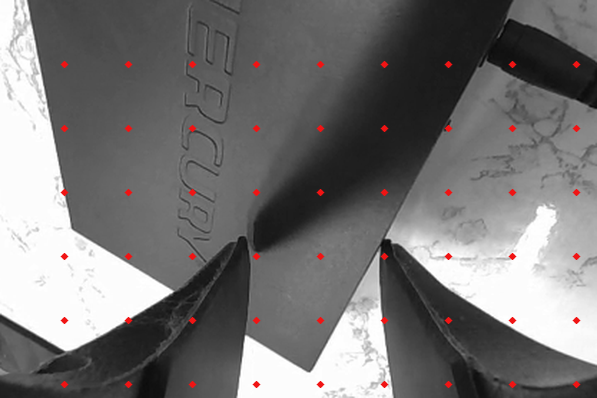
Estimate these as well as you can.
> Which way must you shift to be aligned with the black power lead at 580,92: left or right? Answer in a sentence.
I'm going with right.
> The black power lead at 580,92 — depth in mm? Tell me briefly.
Roughly 94 mm.
